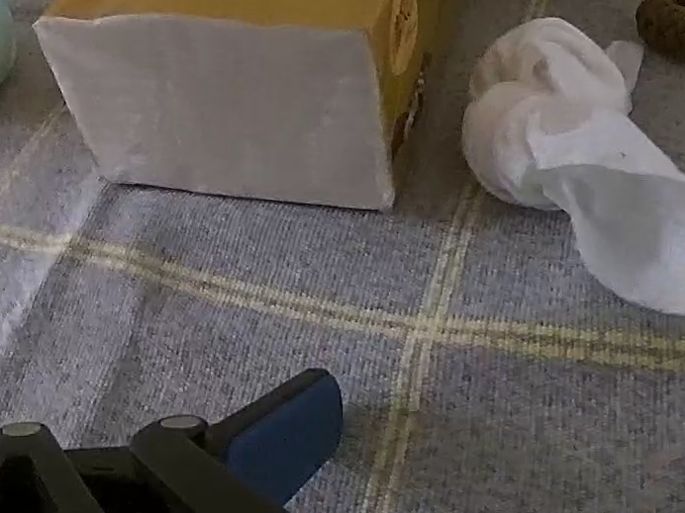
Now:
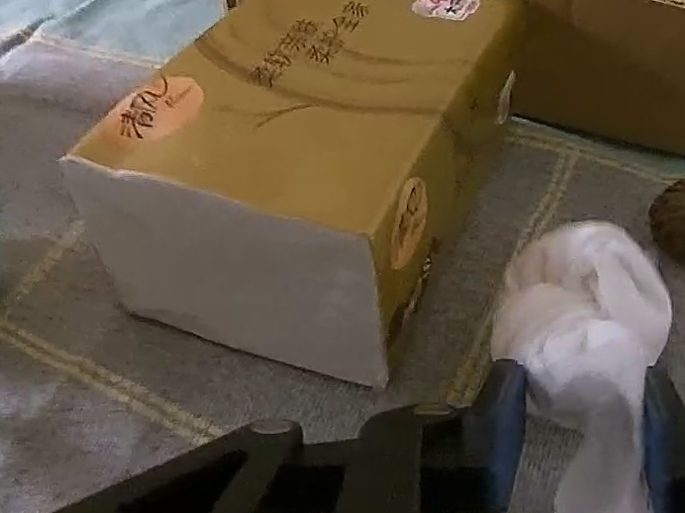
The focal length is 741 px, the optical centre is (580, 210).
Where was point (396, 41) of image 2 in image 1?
out of view
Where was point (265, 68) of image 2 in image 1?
out of view
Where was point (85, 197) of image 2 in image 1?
[62, 58]
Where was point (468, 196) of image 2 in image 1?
[451, 19]
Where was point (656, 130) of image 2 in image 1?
out of view
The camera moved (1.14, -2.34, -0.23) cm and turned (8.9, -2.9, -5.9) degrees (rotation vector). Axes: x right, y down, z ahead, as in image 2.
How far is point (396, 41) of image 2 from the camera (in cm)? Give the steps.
Match in image 1: out of view, so can't triangulate
Depth by eye ≈ 21.1 cm
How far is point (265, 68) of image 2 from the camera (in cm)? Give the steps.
Match in image 1: out of view, so can't triangulate
Depth by eye ≈ 19.1 cm
